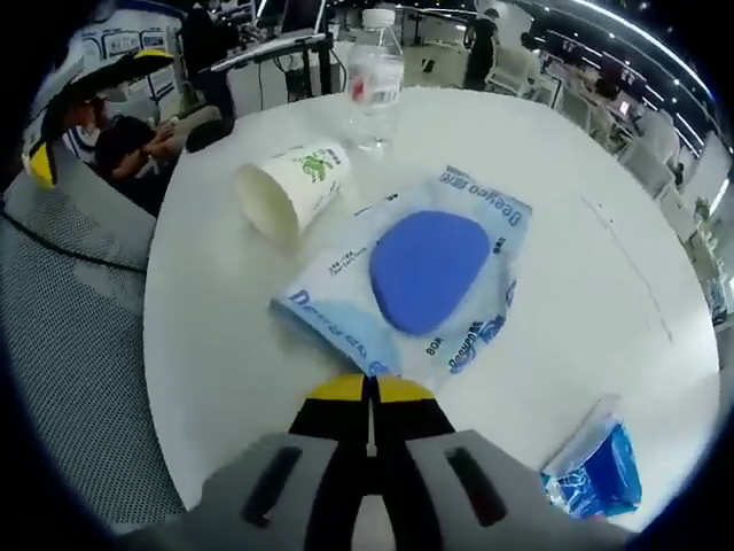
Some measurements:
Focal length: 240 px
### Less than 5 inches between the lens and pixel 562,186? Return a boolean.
False

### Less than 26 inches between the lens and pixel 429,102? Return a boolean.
True

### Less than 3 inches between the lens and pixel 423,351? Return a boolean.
False

